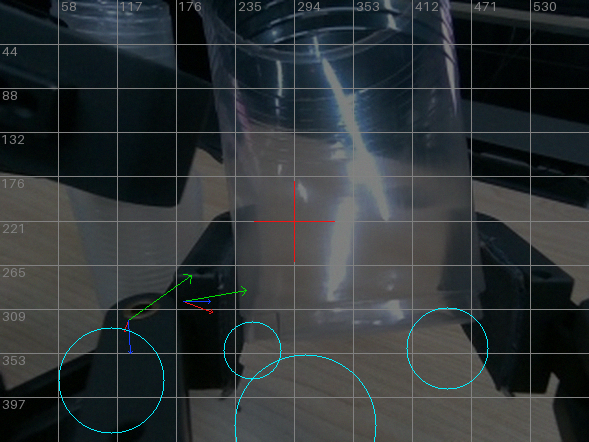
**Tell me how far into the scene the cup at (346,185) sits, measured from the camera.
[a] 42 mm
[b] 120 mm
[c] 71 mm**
c

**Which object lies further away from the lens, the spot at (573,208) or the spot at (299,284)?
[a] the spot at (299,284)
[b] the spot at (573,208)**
b

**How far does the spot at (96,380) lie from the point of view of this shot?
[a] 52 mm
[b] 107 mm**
a

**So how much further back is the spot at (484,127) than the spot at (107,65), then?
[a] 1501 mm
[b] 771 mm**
a

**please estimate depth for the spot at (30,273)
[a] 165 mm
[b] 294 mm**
b

